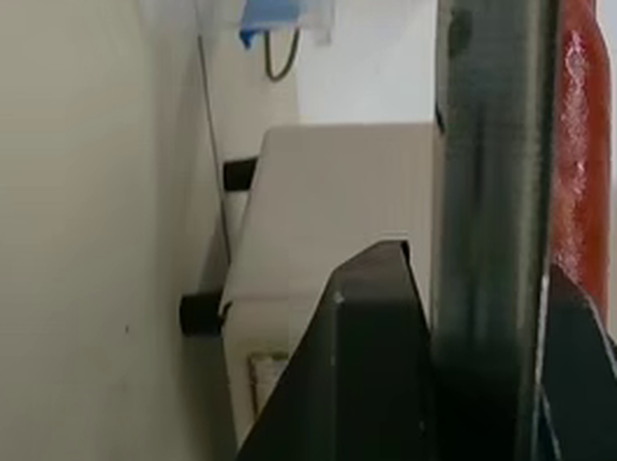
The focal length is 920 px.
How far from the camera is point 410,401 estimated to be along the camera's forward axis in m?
0.06

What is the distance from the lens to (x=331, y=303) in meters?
0.08

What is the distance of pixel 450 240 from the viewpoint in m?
0.06

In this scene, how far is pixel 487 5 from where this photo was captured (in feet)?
0.20

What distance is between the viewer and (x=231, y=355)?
278mm

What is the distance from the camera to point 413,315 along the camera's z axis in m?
0.07

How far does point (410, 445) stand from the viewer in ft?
0.20
